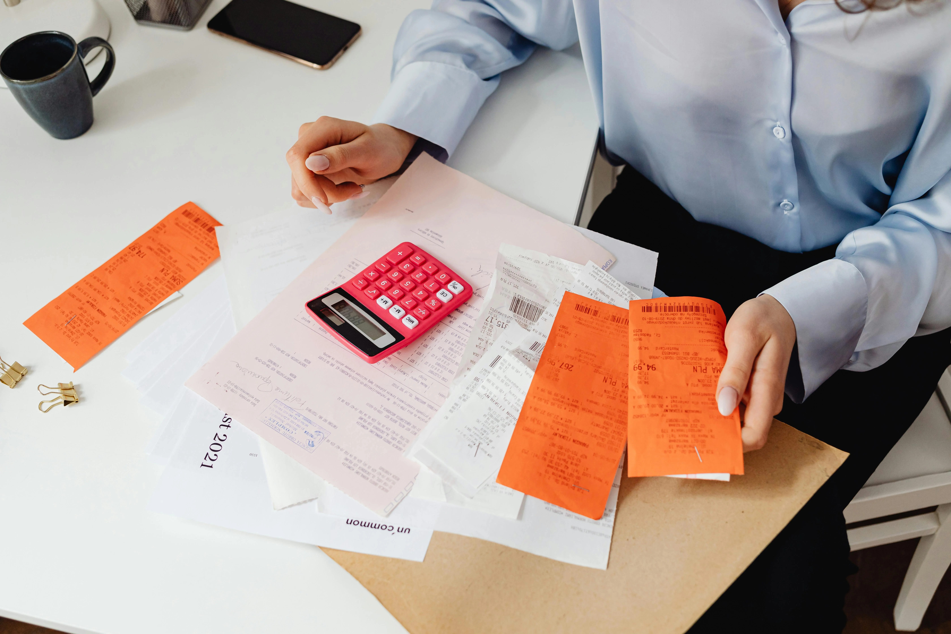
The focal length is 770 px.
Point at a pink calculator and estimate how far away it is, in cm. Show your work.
Pixel: (391, 301)
Edges: (324, 328), (457, 275)
Span in pixels = √((457 - 324)² + (328 - 275)²) = 143 px
Actual span ≈ 12.0 cm
Distance = focal length · actual span / span in pixels = 770 · 12.0 / 143 = 64.6 cm
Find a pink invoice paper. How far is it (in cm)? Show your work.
Pixel: (399, 386)
Edges: (277, 447), (505, 196)
Span in pixels = √((505 - 277)² + (447 - 196)²) = 339 px
Actual span ≈ 27.4 cm
Distance = focal length · actual span / span in pixels = 770 · 27.4 / 339 = 62.2 cm
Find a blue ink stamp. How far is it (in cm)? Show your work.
Pixel: (294, 426)
Edges: (265, 409), (321, 442)
Span in pixels = √((321 - 265)² + (442 - 409)²) = 65 px
Actual span ≈ 5.0 cm
Distance = focal length · actual span / span in pixels = 770 · 5.0 / 65 = 59.2 cm
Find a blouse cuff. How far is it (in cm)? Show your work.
Pixel: (823, 320)
Edges: (800, 402), (832, 260)
Span in pixels = √((832 - 800)² + (402 - 260)²) = 146 px
Actual span ≈ 12.4 cm
Distance = focal length · actual span / span in pixels = 770 · 12.4 / 146 = 65.4 cm
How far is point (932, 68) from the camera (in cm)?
60.9
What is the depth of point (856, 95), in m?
0.641
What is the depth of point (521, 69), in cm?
84.1
